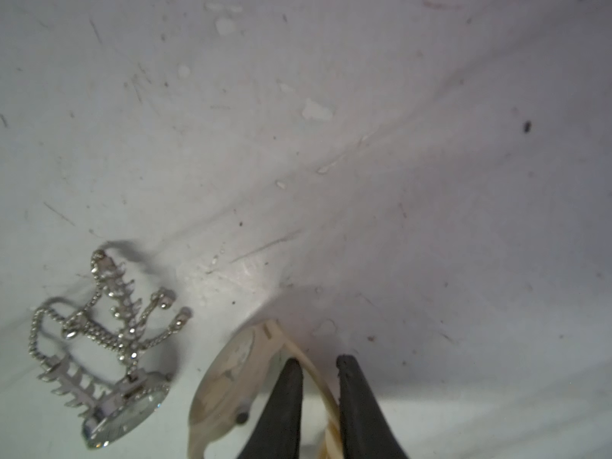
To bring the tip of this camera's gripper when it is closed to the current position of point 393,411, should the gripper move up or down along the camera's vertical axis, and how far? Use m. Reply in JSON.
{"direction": "down", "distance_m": 0.021}

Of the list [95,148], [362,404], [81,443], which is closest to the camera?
[362,404]

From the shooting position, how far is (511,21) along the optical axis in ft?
0.231

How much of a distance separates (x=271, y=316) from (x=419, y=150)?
0.253 feet

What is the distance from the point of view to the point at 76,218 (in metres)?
0.100

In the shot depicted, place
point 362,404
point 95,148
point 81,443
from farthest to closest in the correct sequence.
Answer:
1. point 81,443
2. point 95,148
3. point 362,404

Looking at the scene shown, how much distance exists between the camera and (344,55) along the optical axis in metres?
0.077

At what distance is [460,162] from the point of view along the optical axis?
0.265 ft

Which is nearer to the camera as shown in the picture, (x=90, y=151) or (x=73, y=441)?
(x=90, y=151)

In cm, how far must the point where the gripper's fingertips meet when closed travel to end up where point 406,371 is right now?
3.5

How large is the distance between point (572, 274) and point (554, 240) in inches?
0.57

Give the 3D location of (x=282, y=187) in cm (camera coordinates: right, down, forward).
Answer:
(-0.8, -1.3, 8.9)

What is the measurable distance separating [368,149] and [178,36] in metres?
0.068

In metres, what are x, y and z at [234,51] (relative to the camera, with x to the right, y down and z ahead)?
(-0.022, -0.052, 0.080)

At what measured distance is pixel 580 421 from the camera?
9.9 centimetres

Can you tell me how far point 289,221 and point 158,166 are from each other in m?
0.049

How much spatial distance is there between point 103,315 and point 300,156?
0.327 ft

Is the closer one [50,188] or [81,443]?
[50,188]

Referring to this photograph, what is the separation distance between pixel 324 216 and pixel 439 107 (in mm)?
49

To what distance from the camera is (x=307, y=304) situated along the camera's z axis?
0.098 metres

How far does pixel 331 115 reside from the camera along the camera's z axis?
82 mm

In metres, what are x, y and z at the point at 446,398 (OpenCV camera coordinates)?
(0.057, 0.063, 0.102)

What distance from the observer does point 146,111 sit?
8.8cm

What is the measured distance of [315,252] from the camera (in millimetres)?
93

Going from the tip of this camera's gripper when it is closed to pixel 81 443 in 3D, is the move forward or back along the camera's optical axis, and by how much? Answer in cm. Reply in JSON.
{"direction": "forward", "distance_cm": 3.1}

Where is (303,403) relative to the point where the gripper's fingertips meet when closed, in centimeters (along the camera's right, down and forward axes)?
(-0.6, 1.9, 1.3)
